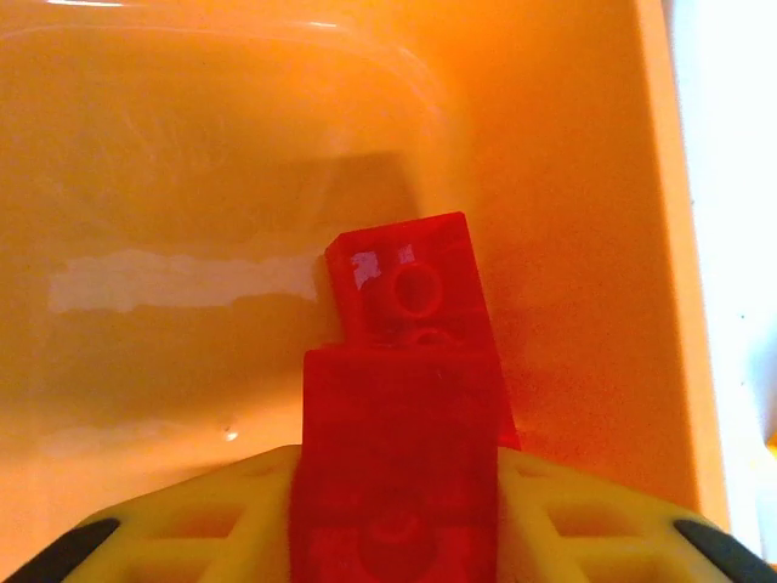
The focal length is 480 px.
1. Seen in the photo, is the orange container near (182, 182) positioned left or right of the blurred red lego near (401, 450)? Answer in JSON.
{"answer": "left"}
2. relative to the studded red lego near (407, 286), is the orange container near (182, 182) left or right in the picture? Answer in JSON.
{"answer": "left"}
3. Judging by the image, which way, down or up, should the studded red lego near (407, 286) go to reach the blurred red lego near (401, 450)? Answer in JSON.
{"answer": "down"}
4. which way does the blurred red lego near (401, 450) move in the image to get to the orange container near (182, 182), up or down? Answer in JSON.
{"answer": "up"}
